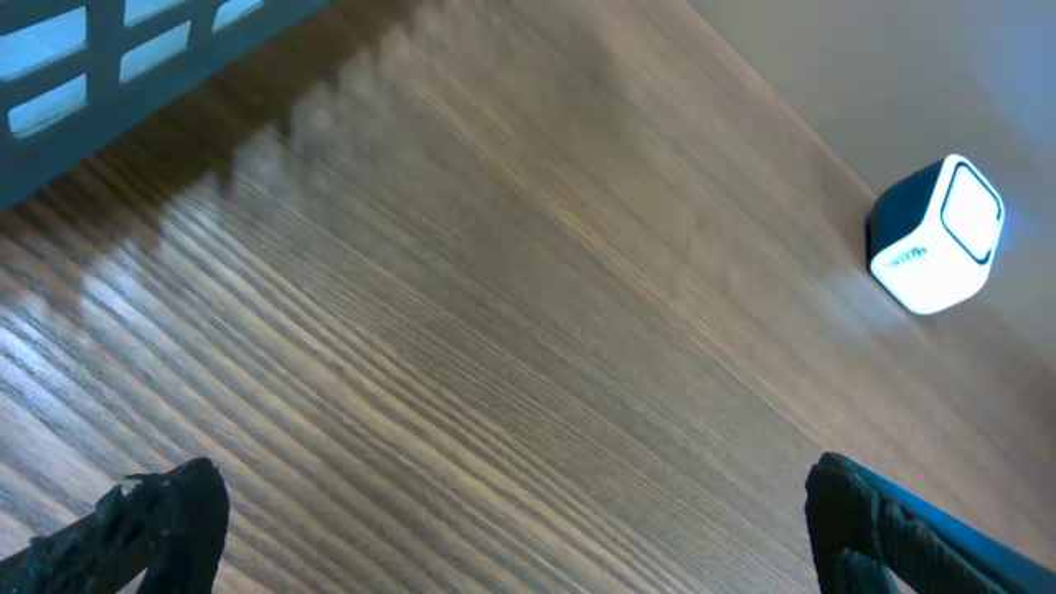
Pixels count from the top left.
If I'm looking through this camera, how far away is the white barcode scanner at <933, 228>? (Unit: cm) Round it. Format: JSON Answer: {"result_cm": 46}
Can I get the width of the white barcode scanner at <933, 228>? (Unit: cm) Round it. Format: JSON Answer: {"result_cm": 14}
